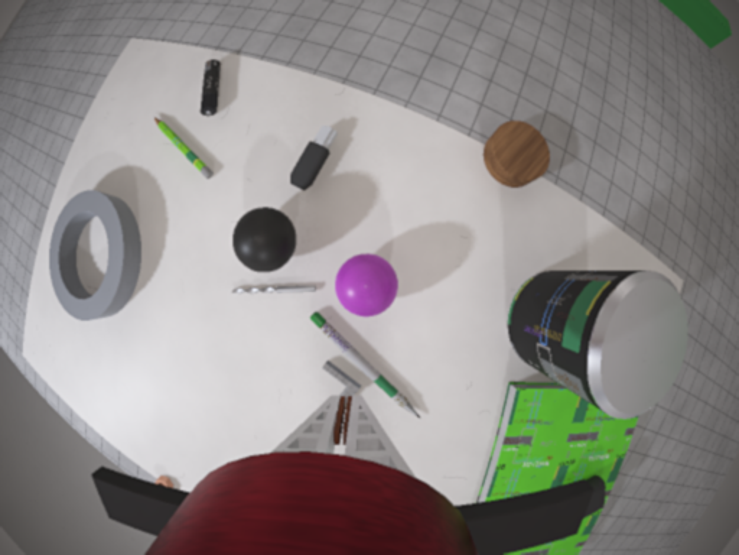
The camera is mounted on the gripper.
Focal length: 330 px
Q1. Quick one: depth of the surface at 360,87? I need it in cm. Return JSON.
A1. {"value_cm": 22.7}

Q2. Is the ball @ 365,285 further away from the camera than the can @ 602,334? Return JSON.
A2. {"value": true}

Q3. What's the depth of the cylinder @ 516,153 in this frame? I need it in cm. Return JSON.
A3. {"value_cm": 20.3}

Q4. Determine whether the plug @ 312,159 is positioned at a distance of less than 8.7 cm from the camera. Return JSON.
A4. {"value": false}

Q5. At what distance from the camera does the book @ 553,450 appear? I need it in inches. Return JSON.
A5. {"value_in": 8.3}

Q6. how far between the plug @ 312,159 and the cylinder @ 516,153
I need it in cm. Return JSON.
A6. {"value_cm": 14.0}

